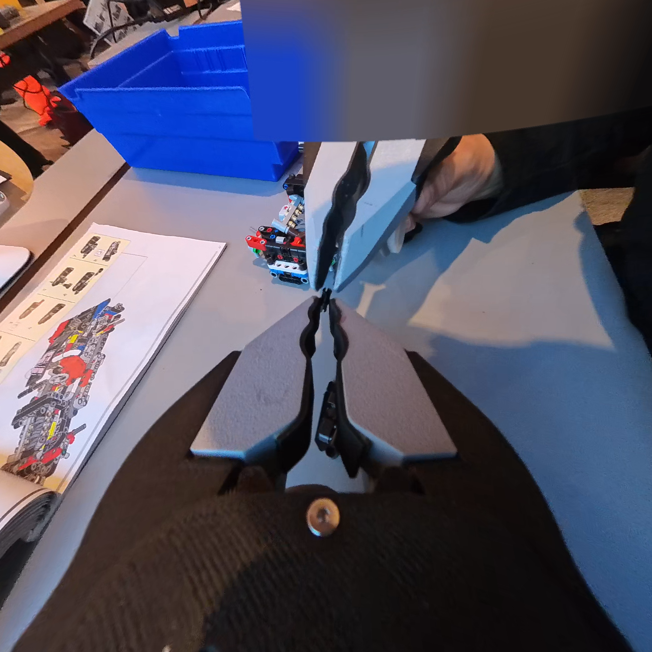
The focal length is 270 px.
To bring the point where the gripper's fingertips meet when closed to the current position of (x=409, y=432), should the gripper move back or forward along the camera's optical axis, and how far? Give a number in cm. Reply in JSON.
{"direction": "back", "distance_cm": 8.3}

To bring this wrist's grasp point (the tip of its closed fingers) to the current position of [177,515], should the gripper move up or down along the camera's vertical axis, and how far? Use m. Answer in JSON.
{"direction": "down", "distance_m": 0.050}

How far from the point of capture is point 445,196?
215mm

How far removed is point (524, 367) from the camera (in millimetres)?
190

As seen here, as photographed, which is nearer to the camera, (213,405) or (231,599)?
(231,599)

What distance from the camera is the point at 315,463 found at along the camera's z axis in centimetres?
17.8

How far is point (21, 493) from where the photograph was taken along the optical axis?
0.174 metres

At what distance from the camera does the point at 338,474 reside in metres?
0.173

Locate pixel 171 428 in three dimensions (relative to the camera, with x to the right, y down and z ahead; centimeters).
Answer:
(-3.9, 2.6, 7.0)

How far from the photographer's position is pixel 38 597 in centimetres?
16.2

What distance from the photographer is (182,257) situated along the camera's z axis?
0.298 meters

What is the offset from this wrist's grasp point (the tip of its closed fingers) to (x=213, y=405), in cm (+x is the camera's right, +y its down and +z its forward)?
(-3.1, 3.7, -7.7)

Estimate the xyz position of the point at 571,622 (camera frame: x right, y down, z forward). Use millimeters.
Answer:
(35, 43, 39)

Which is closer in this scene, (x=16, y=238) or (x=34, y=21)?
(x=16, y=238)

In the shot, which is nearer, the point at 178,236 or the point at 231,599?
the point at 231,599

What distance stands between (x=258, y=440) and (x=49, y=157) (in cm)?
318.9

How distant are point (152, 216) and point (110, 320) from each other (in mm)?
159

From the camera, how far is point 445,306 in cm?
22.3

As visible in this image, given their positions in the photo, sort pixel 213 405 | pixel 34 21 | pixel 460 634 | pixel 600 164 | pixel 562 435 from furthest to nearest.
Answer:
pixel 34 21 → pixel 600 164 → pixel 562 435 → pixel 213 405 → pixel 460 634

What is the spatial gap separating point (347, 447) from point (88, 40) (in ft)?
13.785

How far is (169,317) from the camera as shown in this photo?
254mm

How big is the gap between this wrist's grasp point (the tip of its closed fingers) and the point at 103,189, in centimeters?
45.1

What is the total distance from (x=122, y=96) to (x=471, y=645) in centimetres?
48.2

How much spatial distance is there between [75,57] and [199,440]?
4938 millimetres

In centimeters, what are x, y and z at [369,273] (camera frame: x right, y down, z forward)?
(4.0, -4.9, 25.2)

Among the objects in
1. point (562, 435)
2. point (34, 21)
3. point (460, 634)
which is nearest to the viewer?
point (460, 634)

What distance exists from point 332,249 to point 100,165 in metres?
0.527
